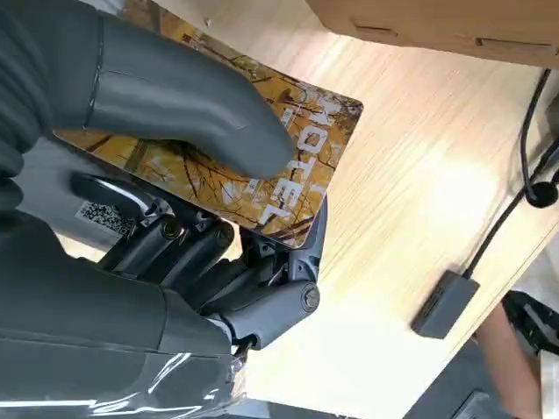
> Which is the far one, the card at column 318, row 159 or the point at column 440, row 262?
point at column 440, row 262
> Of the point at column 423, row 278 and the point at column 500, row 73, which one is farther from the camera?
point at column 423, row 278
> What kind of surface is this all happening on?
A light wood-grain tabletop
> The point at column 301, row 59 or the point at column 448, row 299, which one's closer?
point at column 301, row 59
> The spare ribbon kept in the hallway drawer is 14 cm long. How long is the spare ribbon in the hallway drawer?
14 cm
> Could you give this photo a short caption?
Robot hand gripping a printed card
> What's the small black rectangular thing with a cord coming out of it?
It looks like a small black electronic box or adapter attached to a cable.
